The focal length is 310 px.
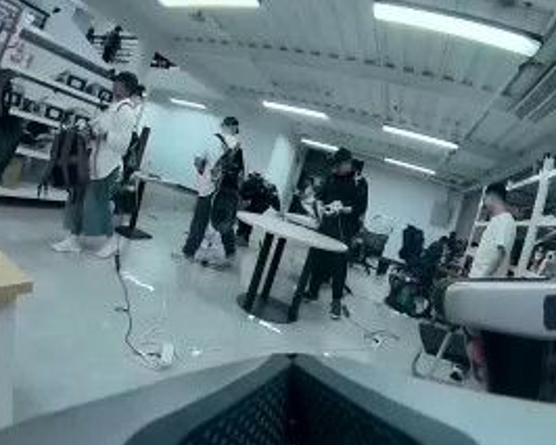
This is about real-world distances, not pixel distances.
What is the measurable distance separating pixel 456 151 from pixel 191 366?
15.672ft

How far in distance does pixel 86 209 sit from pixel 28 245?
1.985ft

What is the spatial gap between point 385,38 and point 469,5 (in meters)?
1.042

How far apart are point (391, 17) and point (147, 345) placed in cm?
266.3

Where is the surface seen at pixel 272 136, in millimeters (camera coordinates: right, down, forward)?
(-87, -1369, 4917)

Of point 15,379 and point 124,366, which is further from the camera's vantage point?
point 124,366

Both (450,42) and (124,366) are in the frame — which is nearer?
(124,366)

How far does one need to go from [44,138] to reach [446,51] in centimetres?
447.3

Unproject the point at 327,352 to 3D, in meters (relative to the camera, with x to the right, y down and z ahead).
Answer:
(0.344, 0.925, 2.158)

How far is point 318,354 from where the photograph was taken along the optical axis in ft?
6.918

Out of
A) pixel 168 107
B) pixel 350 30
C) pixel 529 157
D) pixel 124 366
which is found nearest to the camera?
pixel 124 366

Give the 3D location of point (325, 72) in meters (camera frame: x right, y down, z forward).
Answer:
(0.613, -1.972, 3.839)

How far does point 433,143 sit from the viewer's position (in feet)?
14.824

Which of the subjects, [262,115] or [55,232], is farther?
[262,115]

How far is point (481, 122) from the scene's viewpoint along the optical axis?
381.4 cm

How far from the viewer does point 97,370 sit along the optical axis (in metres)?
1.274

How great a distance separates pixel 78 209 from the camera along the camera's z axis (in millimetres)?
2299

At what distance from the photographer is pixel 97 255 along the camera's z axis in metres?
2.554

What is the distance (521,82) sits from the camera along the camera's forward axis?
8.410 feet

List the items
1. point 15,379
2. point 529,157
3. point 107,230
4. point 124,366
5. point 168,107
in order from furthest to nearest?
point 168,107
point 529,157
point 107,230
point 124,366
point 15,379

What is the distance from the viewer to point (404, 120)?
15.301 feet

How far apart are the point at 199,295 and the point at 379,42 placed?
3.057 metres

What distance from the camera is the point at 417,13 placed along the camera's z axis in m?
1.794
